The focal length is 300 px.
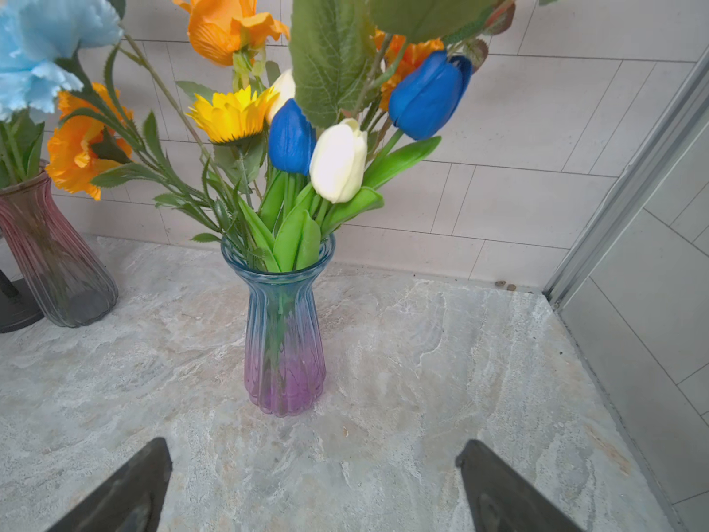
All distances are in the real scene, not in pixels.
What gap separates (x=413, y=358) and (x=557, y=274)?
0.331m

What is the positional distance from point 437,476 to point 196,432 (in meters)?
0.283

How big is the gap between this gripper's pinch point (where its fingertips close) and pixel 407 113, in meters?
0.160

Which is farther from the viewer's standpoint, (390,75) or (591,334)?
(591,334)

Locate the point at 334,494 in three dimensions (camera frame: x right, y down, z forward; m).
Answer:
(-0.022, 0.226, 0.307)

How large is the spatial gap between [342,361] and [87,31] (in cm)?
39.5

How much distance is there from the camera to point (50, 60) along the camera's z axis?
12.7 centimetres

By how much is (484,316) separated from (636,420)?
0.214 m

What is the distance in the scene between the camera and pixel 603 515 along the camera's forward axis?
0.333 m

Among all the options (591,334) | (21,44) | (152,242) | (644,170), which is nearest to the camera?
(21,44)

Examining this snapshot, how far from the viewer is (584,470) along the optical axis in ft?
1.198

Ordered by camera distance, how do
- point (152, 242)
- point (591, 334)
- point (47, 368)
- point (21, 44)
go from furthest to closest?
point (152, 242) → point (591, 334) → point (47, 368) → point (21, 44)

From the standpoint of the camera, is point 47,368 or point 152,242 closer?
point 47,368

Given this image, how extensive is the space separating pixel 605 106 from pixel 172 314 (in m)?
0.676

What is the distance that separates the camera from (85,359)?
376 millimetres

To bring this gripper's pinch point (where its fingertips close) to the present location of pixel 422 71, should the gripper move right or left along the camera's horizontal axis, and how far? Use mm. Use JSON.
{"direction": "right", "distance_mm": 46}

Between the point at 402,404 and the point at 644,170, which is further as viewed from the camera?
the point at 644,170

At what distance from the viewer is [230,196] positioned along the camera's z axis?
0.741ft

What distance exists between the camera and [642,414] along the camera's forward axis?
0.443m

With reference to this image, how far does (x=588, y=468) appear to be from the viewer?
0.367 metres

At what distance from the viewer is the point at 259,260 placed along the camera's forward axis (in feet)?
0.797

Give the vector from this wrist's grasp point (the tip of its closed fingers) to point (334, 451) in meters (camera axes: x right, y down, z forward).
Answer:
(-0.012, 0.147, 0.245)

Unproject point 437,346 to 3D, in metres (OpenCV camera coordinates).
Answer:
(0.122, 0.116, 0.471)

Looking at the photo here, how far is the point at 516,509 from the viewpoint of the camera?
7.4 centimetres

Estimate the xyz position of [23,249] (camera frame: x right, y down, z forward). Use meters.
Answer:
(-0.442, -0.021, 0.342)

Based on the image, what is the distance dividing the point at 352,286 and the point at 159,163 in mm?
392

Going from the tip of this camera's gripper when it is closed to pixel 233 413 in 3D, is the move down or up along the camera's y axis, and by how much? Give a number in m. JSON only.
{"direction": "down", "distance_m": 0.119}
